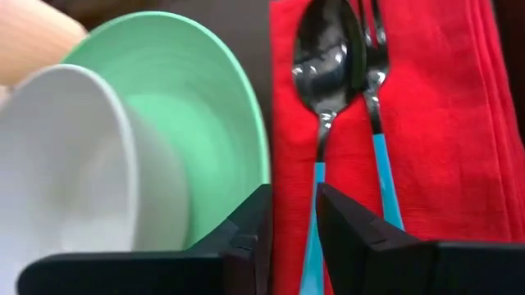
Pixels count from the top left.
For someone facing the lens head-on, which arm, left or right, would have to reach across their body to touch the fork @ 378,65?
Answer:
right
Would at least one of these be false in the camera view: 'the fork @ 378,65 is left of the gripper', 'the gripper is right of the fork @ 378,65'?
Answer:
yes
